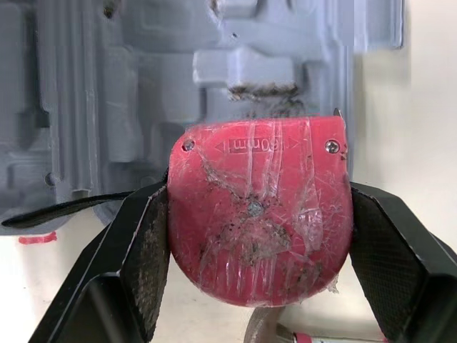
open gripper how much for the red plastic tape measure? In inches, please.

2.2

